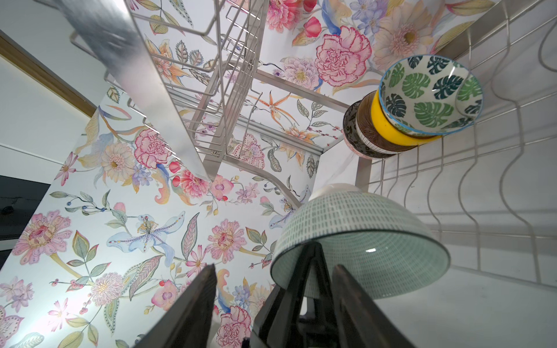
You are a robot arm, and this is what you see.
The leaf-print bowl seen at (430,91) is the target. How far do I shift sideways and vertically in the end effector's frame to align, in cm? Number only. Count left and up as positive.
(-23.8, 5.2)
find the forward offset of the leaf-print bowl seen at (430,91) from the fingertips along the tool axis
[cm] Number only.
25.1
